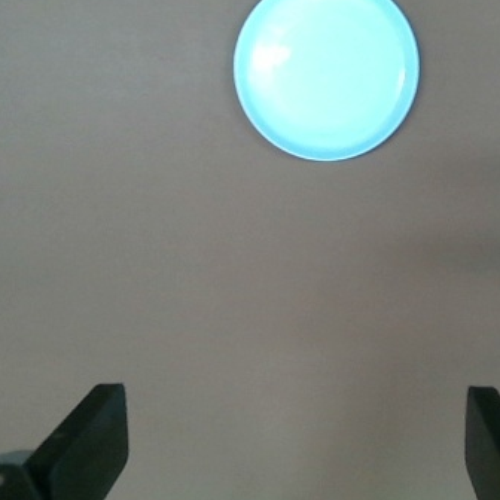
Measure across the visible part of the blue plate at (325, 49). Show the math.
Actual size ≈ 18.6 cm
Edge pixels: (234, 66), (417, 66)
Size in pixels = 417 - 234 = 183 px
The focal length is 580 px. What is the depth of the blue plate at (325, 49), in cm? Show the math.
Distance = focal length · actual size / size in pixels = 580 · 18.6 / 183 = 59.0 cm
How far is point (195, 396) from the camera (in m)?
0.667
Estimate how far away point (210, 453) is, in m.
0.679
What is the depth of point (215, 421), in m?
0.671
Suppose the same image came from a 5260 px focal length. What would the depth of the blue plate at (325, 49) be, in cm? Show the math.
Distance = focal length · actual size / size in pixels = 5260 · 18.6 / 183 = 534.6 cm
